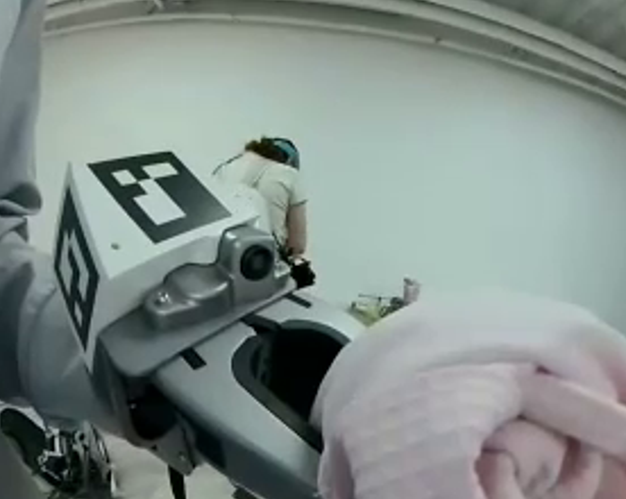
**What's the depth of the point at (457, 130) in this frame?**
That's 2.20m.

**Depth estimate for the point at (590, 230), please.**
The depth is 2.05m.

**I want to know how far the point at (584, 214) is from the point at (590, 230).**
It comes to 0.14m.

